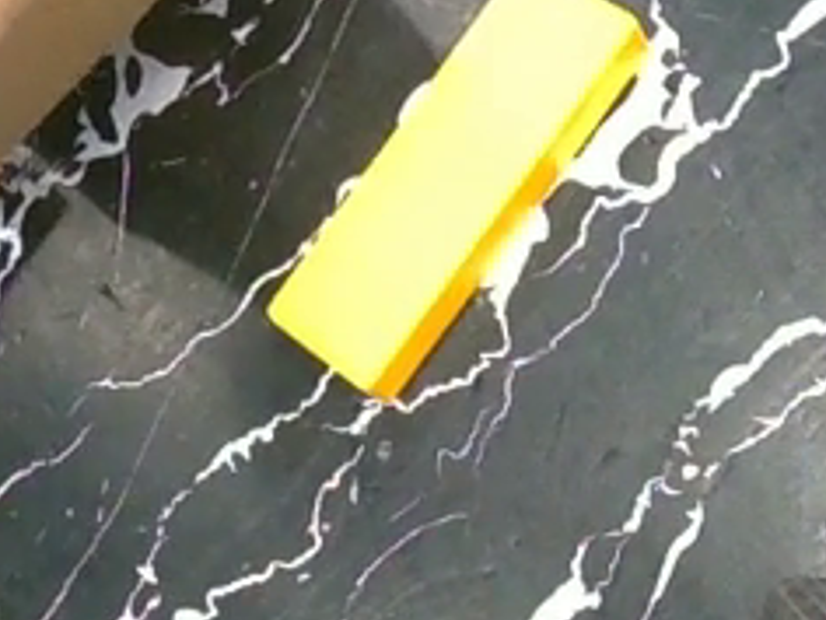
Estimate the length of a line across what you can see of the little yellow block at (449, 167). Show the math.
Actual size ≈ 3.1 cm
Edges: (397, 129), (521, 221)
Size in pixels = sqrt((521 - 397)^2 + (221 - 129)^2) = 154 px
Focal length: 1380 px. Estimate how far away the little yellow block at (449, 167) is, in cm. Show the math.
Distance = focal length * actual size / size in pixels = 1380 * 3.1 / 154 = 27.8 cm
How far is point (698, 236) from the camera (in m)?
0.262
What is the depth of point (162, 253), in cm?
30.4
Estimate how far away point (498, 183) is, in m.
0.262
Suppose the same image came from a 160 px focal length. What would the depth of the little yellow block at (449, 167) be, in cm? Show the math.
Distance = focal length * actual size / size in pixels = 160 * 3.1 / 154 = 3.2 cm
